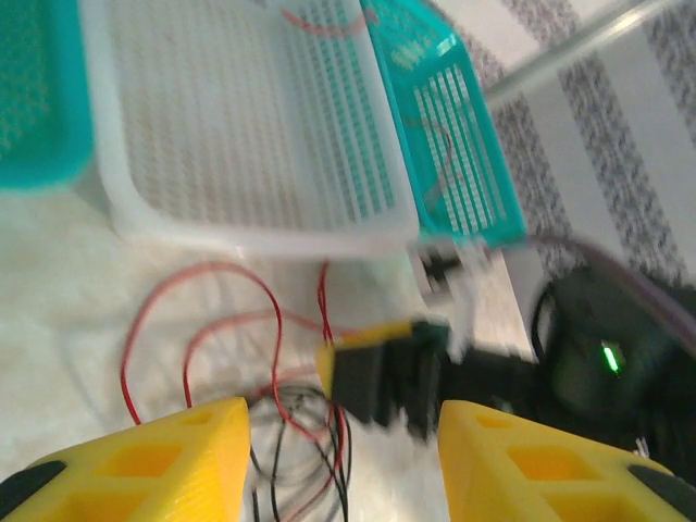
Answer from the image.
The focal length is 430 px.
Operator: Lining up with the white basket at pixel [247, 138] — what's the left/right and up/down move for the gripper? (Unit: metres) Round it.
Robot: Left 0.09 m; up 0.00 m.
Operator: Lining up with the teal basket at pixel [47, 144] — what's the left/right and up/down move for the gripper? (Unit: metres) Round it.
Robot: Left 0.14 m; up 0.04 m.
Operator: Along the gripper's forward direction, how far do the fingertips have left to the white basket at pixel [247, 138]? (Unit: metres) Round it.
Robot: 0.35 m.
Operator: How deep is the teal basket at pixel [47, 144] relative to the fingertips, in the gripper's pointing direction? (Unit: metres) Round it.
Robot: 0.13 m.
